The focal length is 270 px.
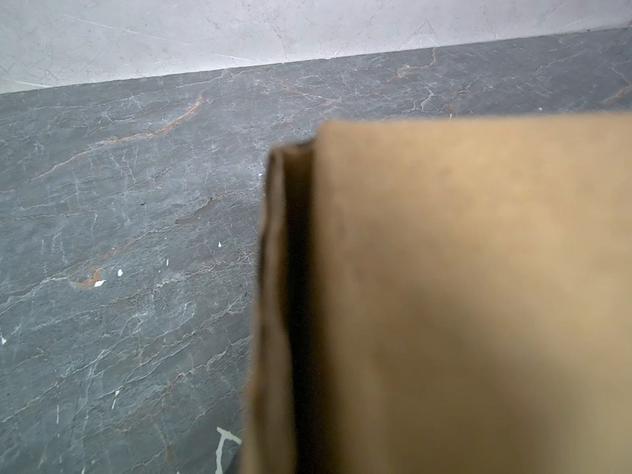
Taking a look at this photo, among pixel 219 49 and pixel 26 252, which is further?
pixel 219 49

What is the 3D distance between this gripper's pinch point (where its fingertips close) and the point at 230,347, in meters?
0.086

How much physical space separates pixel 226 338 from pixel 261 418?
10.9 centimetres

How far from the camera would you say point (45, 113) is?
26.8 centimetres

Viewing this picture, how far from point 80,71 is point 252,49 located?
223mm

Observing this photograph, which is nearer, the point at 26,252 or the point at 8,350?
the point at 8,350

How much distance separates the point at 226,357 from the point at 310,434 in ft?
0.297

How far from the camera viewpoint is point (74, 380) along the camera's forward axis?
0.149 metres

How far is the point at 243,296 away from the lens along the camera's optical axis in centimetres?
18.4

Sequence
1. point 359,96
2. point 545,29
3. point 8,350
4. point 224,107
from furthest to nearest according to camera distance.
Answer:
1. point 545,29
2. point 359,96
3. point 224,107
4. point 8,350

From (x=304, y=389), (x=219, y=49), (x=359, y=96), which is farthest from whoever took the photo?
(x=219, y=49)

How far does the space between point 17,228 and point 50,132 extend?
119 millimetres

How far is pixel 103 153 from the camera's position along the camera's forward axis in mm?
245

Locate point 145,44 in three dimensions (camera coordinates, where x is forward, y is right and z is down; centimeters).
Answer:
(31.3, -22.0, -23.2)

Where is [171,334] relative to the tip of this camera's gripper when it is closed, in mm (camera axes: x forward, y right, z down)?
(71, -85, 12)

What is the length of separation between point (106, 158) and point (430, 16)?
0.467 m

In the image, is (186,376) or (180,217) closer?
(186,376)

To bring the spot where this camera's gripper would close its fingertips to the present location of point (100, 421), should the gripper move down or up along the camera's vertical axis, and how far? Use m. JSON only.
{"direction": "down", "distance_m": 0.049}

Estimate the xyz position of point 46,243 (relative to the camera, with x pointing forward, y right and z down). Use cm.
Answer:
(19.1, -21.2, 0.5)

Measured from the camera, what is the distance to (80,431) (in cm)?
13.8

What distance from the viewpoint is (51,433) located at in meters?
0.137

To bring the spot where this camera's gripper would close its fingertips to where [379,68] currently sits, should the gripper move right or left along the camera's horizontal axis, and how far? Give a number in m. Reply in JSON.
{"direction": "right", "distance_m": 0.092}

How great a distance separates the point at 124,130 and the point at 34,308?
0.180m

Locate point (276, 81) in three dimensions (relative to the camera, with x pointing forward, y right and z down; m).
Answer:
(0.324, -0.051, -0.183)

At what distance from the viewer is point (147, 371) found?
156 millimetres

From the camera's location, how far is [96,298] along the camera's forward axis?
0.571ft

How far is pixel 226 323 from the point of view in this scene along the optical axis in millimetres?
174
